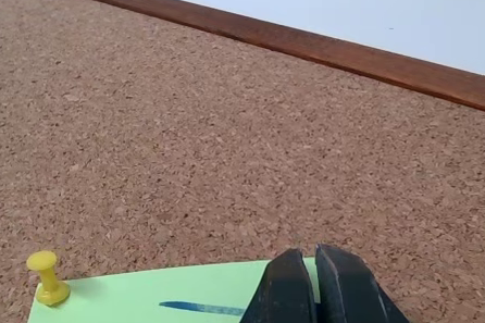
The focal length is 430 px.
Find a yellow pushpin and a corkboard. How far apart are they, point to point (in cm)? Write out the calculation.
Yellow pushpin: at (52, 293), depth ≈ 10.9 cm
Corkboard: at (125, 140), depth ≈ 15.4 cm
Offset in the image plane ≈ 4.7 cm
Depth offset = 15.4 − 10.9 = 4.5 cm
Distance = √(offset in the image plane² + depth offset²) = √(4.7² + 4.5²) = 6.5 cm
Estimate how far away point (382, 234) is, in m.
0.118
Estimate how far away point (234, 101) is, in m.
0.164
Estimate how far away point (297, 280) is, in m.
0.082
